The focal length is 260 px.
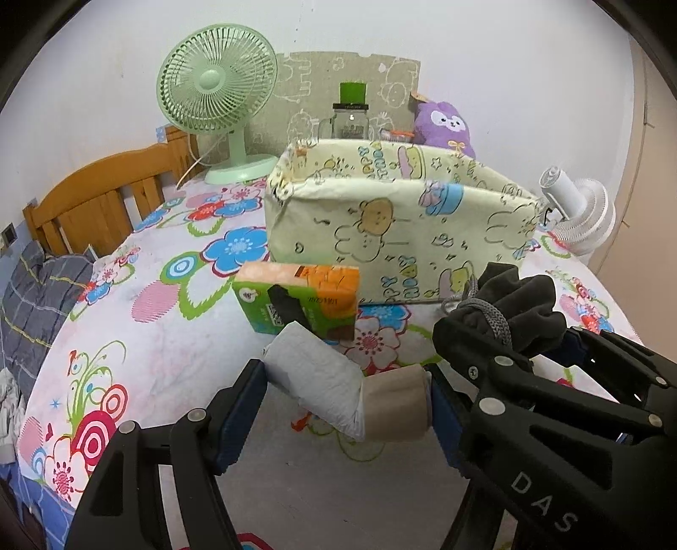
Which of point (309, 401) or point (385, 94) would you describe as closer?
point (309, 401)

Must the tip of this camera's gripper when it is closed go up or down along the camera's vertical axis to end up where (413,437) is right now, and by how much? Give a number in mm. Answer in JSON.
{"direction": "down", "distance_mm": 21}

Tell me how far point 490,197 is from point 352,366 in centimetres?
13.2

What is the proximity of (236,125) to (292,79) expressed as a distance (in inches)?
9.19

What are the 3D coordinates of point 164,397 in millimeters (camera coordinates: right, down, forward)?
(-117, 67, 134)

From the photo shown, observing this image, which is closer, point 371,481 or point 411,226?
point 371,481

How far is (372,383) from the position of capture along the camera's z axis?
100 millimetres

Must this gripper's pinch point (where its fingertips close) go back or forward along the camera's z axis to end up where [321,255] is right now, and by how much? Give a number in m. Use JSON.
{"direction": "forward", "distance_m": 0.025}

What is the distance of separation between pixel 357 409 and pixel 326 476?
0.053 meters

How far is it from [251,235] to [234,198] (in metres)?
0.147

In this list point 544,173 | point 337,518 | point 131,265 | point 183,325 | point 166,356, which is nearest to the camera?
point 337,518

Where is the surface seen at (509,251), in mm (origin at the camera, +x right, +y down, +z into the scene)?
(129, -34, 168)

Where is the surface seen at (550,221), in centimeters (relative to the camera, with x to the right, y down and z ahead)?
(62.8, -22.4, 57.1)

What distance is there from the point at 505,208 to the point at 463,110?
610mm

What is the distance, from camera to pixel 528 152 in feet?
1.883

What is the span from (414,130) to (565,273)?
18.35 inches

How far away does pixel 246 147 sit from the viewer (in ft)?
1.798

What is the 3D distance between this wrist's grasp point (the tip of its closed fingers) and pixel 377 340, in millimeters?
52

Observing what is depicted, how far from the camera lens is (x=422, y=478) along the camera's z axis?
0.107 metres

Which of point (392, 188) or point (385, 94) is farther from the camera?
point (385, 94)

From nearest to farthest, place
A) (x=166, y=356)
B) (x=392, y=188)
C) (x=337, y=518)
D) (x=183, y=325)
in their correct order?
(x=337, y=518), (x=392, y=188), (x=166, y=356), (x=183, y=325)

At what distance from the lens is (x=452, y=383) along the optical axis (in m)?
0.149

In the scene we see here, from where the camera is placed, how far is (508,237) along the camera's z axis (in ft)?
0.520

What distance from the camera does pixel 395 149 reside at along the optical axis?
0.246m

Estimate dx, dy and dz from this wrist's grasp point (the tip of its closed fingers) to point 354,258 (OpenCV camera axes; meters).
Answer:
(0.009, -0.058, 0.031)

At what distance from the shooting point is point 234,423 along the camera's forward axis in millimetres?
70

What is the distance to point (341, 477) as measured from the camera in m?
0.110
